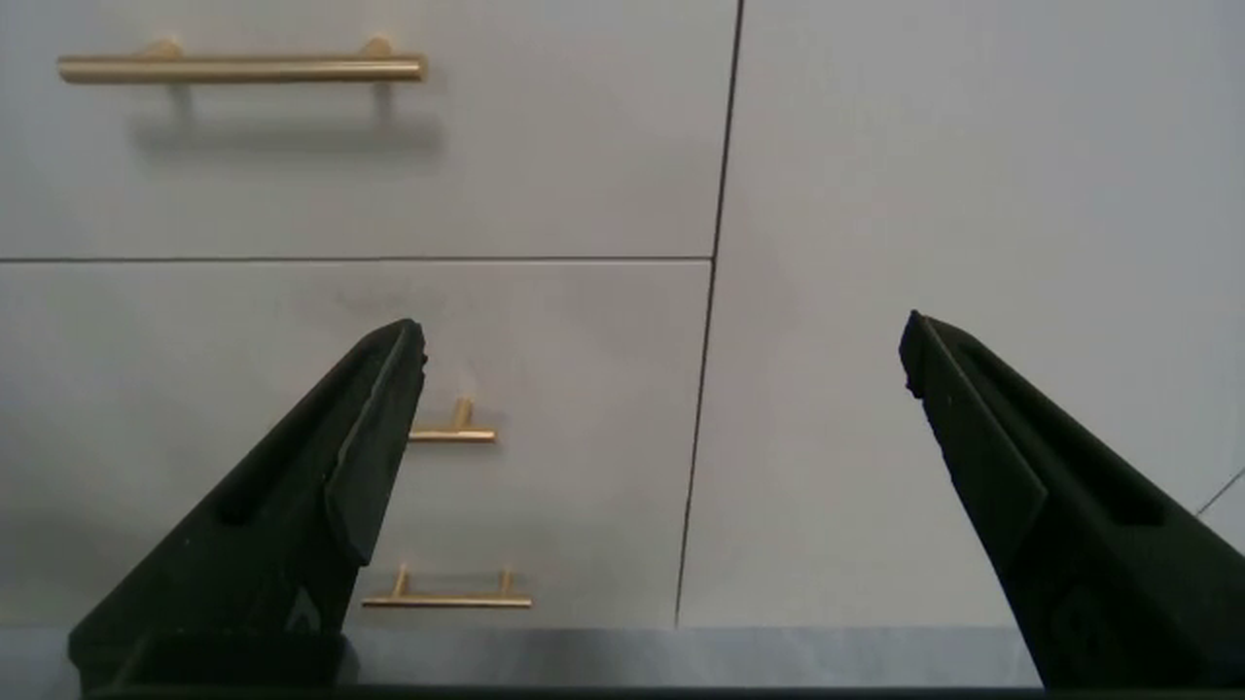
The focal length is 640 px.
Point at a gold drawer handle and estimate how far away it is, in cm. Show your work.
Location: (158, 65)
Edges: (59, 63), (424, 59)
Apparent span = sqrt((424 - 59)**2 + (63 - 59)**2) = 365 px
Real span ~ 14.2 cm
Depth = focal length * real span / apparent span = 640 * 14.2 / 365 = 24.9 cm
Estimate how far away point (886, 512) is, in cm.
50.7
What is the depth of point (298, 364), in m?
0.388
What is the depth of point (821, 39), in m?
0.256
